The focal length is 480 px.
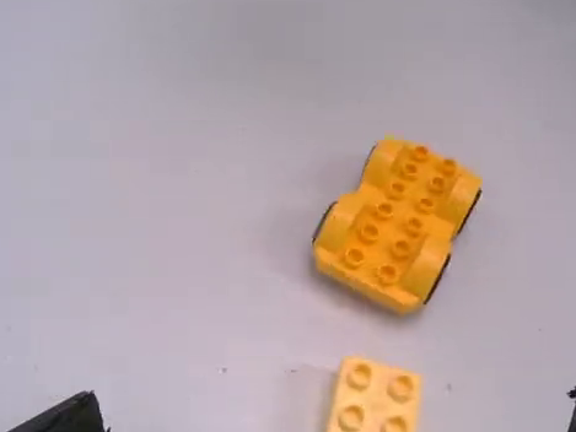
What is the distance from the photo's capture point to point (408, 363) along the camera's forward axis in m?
0.206

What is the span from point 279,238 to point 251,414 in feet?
0.284

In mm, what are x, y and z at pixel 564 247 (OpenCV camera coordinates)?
(153, 17, 251)

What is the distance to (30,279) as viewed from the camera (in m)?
0.221

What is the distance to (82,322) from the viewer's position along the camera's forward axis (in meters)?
0.210

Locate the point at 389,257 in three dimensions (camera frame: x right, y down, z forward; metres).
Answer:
(0.047, 0.019, 0.215)

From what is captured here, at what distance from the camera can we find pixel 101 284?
22.2 cm

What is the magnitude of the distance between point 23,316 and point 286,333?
111mm

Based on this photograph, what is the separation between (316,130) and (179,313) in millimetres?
138

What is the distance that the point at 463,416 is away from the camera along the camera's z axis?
0.192 meters

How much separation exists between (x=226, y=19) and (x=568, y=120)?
251 mm

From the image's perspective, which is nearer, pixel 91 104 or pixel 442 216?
pixel 442 216

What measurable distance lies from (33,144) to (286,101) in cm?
14.3

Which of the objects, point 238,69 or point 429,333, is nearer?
point 429,333

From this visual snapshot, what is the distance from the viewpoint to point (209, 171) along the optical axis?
0.267 metres

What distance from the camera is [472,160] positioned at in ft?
0.940

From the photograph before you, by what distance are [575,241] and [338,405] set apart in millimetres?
173

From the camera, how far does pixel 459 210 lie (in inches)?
8.93

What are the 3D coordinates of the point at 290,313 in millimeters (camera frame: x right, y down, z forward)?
(1, 45, 218)

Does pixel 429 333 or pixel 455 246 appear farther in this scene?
pixel 455 246

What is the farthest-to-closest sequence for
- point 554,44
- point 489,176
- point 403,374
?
point 554,44 → point 489,176 → point 403,374

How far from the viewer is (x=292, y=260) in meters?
0.235

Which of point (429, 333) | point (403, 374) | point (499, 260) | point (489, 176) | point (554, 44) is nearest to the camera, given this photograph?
point (403, 374)
